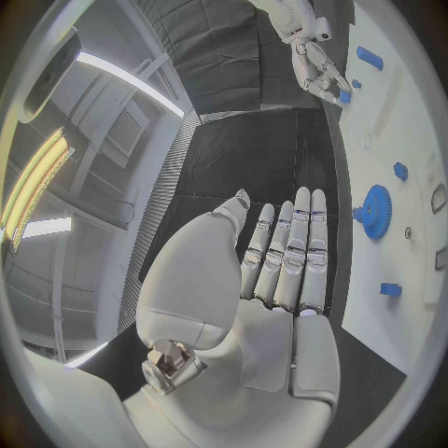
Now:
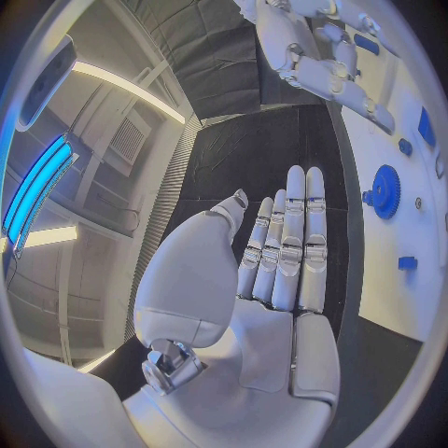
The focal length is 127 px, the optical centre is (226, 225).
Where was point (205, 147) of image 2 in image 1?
[203, 142]
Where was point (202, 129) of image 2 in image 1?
[200, 124]
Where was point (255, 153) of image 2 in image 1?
[252, 153]
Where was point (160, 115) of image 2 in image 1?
[159, 107]
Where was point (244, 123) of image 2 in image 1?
[242, 122]
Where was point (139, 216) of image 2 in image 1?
[134, 208]
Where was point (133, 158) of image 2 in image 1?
[129, 149]
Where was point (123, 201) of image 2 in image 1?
[119, 192]
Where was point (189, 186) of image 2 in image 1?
[185, 181]
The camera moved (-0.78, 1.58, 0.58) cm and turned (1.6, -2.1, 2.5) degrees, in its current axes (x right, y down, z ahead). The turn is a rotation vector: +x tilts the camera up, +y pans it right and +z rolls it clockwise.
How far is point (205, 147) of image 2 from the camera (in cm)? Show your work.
Same point in image 1: (203, 142)
Lens distortion: too large to triangulate
Estimated depth: about 122.4 cm
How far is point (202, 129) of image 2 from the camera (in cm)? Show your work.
Same point in image 1: (200, 124)
Lens distortion: too large to triangulate
Estimated depth: about 140.3 cm
